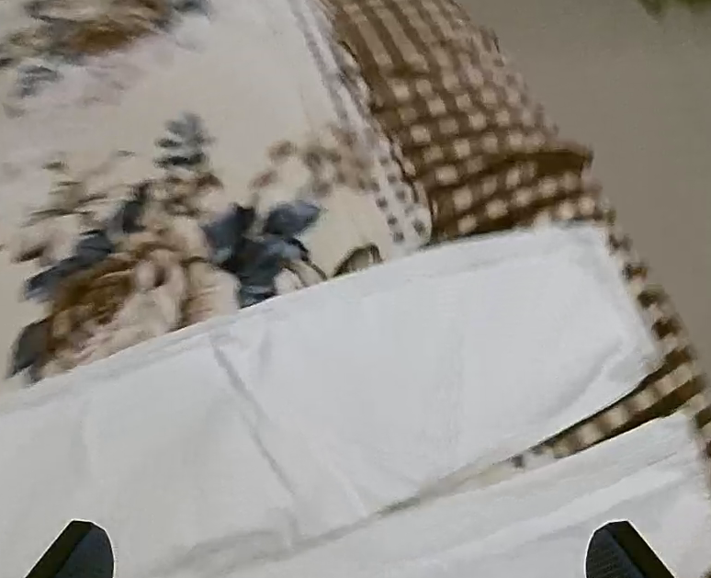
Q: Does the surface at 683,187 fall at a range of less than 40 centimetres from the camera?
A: No
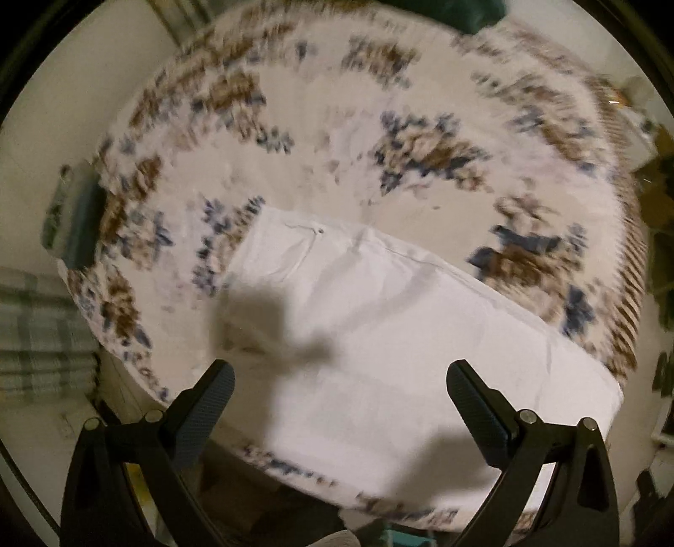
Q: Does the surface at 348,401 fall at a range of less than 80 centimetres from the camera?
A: Yes
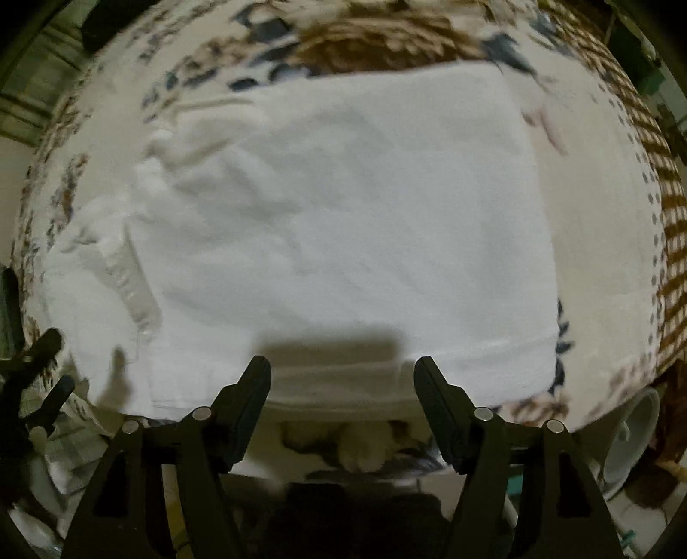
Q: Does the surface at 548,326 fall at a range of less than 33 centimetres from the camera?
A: Yes
